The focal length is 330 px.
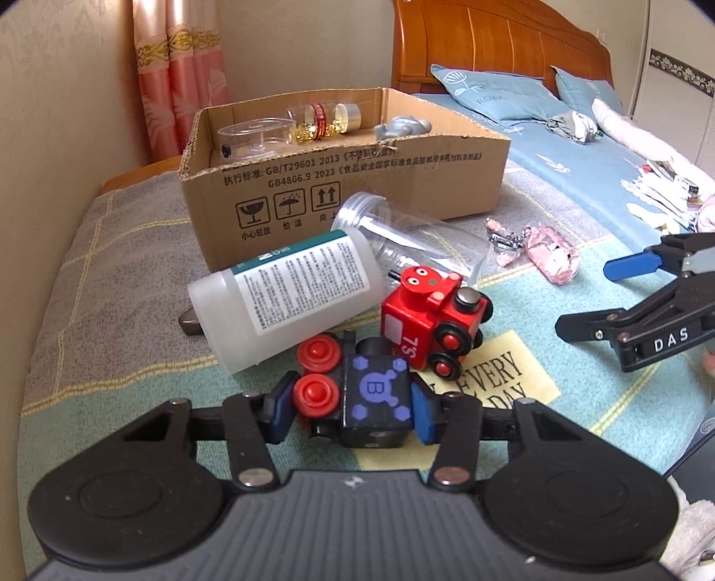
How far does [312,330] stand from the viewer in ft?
0.466

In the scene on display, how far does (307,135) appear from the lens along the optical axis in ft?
1.211

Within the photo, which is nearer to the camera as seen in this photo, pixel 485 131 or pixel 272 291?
pixel 272 291

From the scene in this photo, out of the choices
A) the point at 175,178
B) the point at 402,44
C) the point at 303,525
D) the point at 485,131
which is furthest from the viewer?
the point at 402,44

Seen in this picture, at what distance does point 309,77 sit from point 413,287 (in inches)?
55.02

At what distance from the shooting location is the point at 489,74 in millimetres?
1125

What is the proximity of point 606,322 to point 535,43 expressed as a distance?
1880 millimetres

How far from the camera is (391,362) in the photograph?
0.469ft

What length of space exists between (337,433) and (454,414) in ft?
0.186

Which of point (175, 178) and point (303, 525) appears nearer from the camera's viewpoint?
point (303, 525)

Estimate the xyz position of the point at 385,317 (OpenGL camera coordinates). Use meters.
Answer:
(0.016, -0.009, -0.163)

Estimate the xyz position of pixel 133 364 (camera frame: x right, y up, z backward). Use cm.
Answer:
(-13.3, -3.9, -16.7)

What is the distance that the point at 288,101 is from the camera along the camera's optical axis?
0.364 metres

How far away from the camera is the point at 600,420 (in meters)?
0.145

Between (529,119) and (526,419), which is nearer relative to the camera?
(526,419)

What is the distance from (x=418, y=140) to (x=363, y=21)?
1.356 meters

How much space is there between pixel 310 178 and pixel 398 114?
269 millimetres

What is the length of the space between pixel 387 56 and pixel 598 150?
972 millimetres

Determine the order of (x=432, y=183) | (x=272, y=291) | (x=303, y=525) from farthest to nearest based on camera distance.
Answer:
(x=432, y=183), (x=272, y=291), (x=303, y=525)

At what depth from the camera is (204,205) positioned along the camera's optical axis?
0.180 metres

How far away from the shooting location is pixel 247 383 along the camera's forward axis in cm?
16.6

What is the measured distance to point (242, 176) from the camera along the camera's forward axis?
17.7 cm

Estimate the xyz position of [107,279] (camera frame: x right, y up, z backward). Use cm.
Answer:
(-19.8, 1.7, -21.4)
